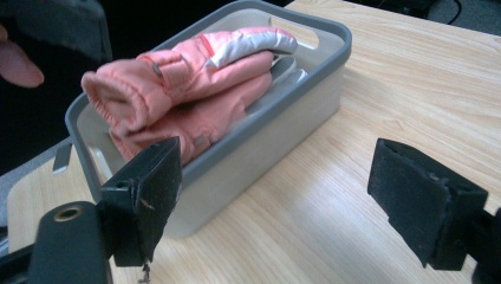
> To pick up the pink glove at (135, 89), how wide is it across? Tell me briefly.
Probably around 1.9 inches.
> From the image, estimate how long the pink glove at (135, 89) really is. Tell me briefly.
Roughly 7.1 inches at its longest.
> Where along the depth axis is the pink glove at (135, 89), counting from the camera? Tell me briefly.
About 6.8 inches from the camera.
